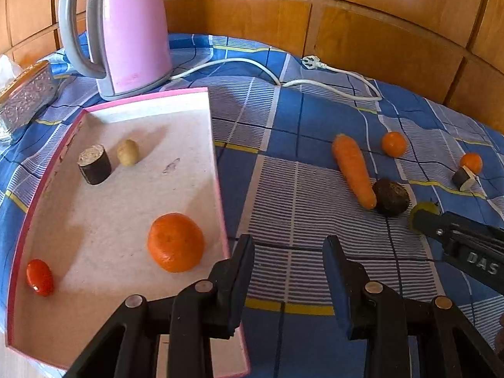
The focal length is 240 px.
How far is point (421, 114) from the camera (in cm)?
39.5
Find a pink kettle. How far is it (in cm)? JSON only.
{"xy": [125, 16], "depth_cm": 21.1}
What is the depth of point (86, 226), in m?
0.148
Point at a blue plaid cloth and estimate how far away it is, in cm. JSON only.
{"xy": [286, 192], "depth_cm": 21.6}
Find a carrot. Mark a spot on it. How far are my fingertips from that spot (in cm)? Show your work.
Where the fingertips would meet: pixel (286, 240), depth ~ 13.1 cm
Carrot: pixel (346, 151), depth ~ 24.3 cm
Ahead = object depth - fingertip depth = 24.3 - 13.1 = 11.2 cm
Right of the fingertips ~ 6.3 cm
Down from the fingertips ~ -6.4 cm
Straight-line distance = sqrt(ahead**2 + right**2 + down**2) = sqrt(11.2**2 + 6.3**2 + (-6.4)**2) = 14.4 cm
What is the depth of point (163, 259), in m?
0.123
